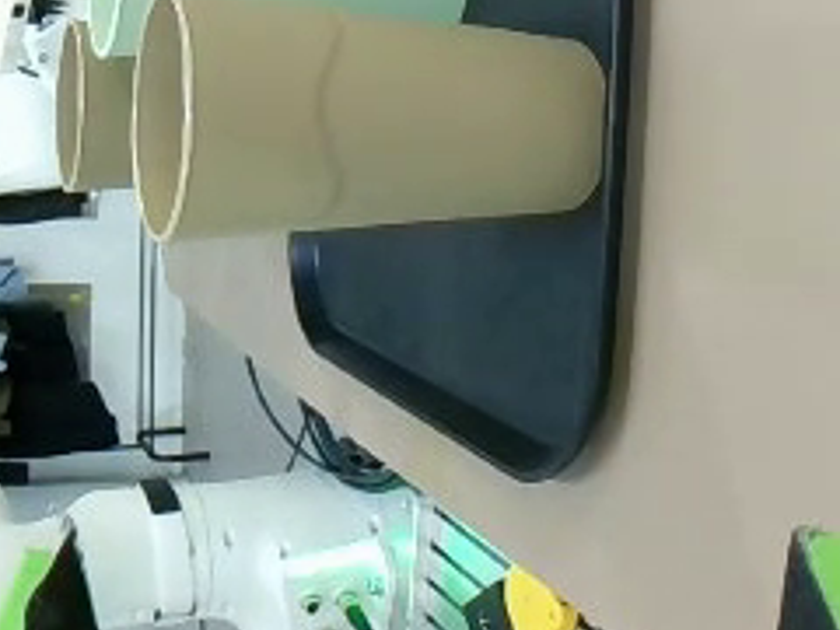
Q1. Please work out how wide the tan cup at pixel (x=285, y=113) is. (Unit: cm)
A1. Something like 6.8 centimetres.

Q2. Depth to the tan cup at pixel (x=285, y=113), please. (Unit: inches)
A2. 15.4 inches.

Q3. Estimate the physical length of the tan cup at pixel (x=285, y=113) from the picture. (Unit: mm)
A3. Around 169 millimetres, longest side.

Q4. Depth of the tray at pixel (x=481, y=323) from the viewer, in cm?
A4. Its depth is about 54.4 centimetres.

